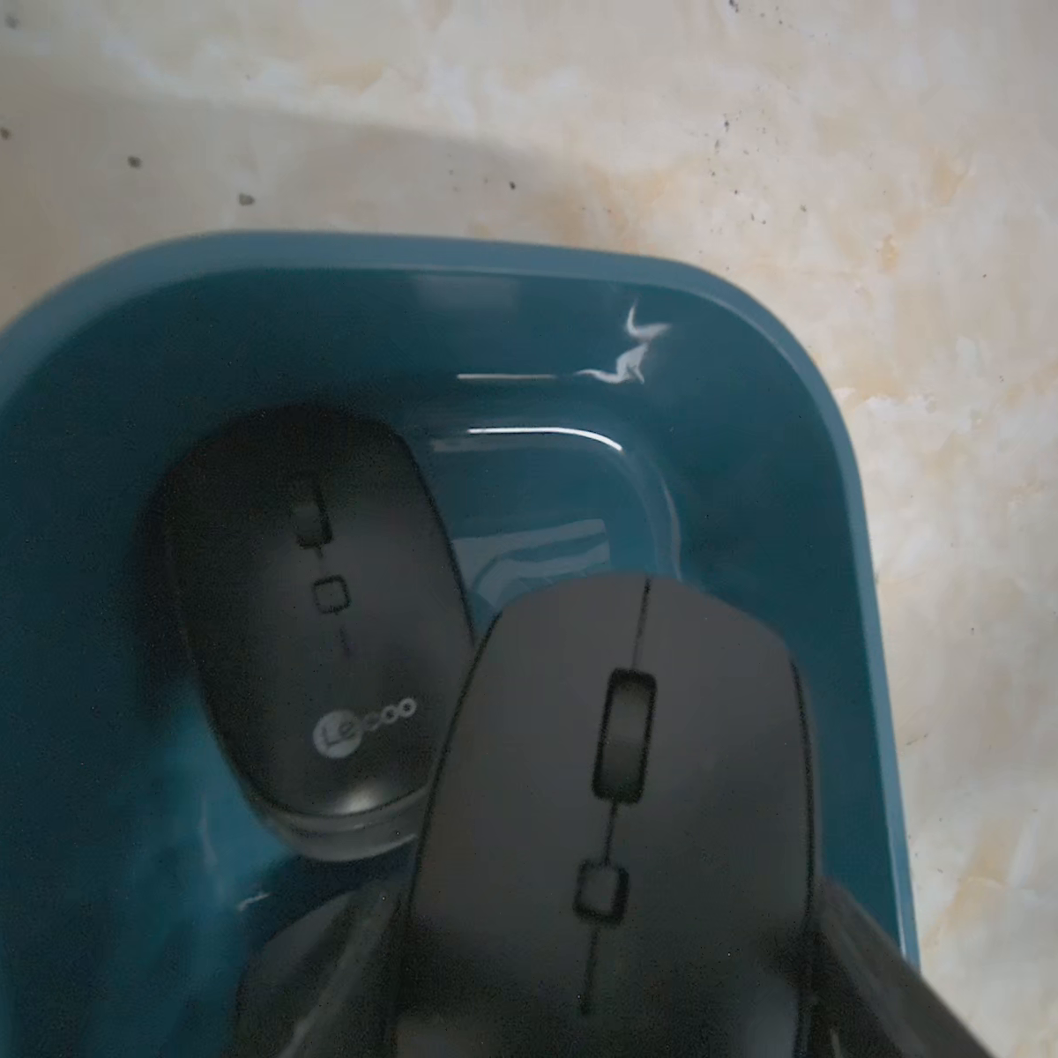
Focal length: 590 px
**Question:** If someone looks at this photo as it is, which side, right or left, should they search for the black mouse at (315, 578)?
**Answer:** Left

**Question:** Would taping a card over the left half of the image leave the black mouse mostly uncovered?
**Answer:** No

